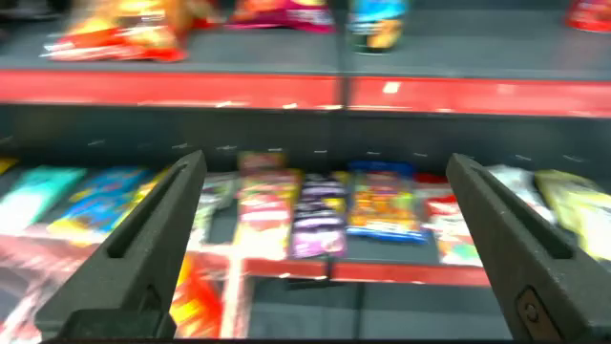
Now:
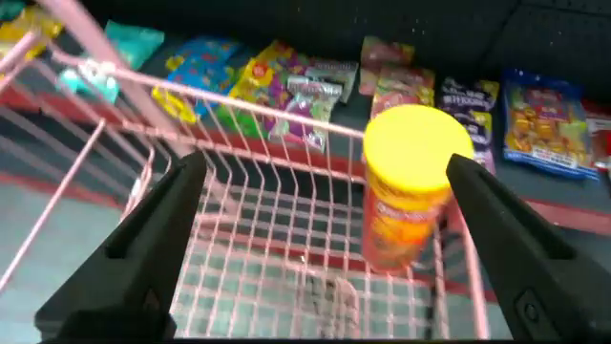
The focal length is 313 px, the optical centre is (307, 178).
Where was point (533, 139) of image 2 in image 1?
[368, 215]
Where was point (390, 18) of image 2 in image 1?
[252, 137]
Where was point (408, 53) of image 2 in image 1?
[276, 158]
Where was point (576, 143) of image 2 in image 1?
[405, 212]
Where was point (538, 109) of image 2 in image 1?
[374, 189]
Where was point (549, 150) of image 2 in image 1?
[382, 221]
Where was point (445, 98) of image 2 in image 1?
[304, 191]
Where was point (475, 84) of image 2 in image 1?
[330, 175]
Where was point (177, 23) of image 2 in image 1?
[90, 161]
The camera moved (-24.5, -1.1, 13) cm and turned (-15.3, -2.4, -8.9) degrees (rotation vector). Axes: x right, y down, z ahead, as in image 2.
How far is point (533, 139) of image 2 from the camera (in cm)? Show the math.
Match in image 1: (368, 215)
Lens distortion: small
With the camera's turn undone = (368, 215) rotated by (15.3, 2.4, 8.9) degrees = (382, 141)
Parallax in x = 382 - 533 = -151 px
Pixels from centre = 382 - 307 = 75 px
Depth = (focal length × move right - pixels from centre × move ahead) / parallax = (313 × (-24.5) - 75 × 13) / (-151) = (-7668.5 - 975) / (-151) = -8643.5 / (-151) = 57.2 cm
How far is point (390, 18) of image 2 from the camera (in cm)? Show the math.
Match in image 1: (252, 137)
Lens distortion: small
With the camera's turn undone = (252, 137) rotated by (15.3, 2.4, 8.9) degrees = (276, 40)
Parallax in x = 276 - 390 = -114 px
Pixels from centre = 276 - 307 = -31 px
Depth = (focal length × move right - pixels from centre × move ahead) / parallax = (313 × (-24.5) - (-31) × 13) / (-114) = (-7668.5 - (-403)) / (-114) = -7265.5 / (-114) = 63.7 cm
